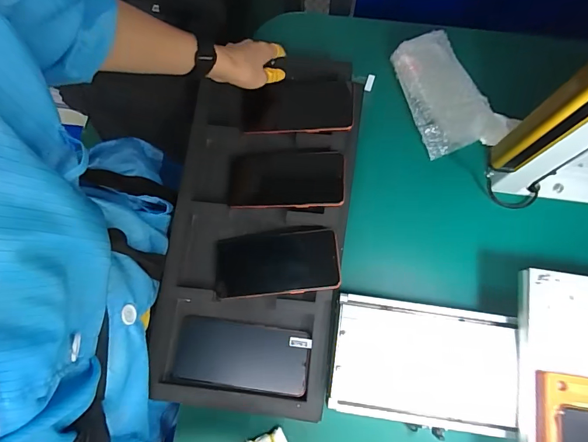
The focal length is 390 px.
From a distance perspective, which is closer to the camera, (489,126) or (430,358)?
(430,358)

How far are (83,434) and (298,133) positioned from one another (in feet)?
1.368

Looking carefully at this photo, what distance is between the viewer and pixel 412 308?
0.474 m

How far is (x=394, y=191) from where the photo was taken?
0.599 meters

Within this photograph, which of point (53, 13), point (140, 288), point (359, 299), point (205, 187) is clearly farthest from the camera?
point (205, 187)

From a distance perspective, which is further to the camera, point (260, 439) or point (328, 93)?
point (328, 93)

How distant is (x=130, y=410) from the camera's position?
16.29 inches

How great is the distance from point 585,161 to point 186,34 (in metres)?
0.500

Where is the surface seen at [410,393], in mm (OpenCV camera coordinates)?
(130, 193, 436)

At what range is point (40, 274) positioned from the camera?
21.0 centimetres

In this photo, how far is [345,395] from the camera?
1.421 ft

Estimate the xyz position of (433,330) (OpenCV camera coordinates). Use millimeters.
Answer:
(162, 127, 453)

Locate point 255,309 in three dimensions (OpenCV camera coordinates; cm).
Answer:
(-5.0, 11.4, 50.2)

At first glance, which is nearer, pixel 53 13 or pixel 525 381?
pixel 53 13

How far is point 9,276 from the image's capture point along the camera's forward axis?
191mm

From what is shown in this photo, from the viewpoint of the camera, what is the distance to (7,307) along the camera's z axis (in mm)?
196

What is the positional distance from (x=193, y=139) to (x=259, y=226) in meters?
0.148

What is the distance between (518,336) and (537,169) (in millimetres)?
204

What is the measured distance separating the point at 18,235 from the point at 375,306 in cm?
37.4

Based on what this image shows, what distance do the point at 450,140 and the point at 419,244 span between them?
158mm

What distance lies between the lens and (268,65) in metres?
0.554

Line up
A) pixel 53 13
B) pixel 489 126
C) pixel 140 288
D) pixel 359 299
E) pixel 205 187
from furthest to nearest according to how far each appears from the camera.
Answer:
pixel 489 126 → pixel 205 187 → pixel 359 299 → pixel 140 288 → pixel 53 13

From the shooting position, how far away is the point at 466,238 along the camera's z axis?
1.841ft
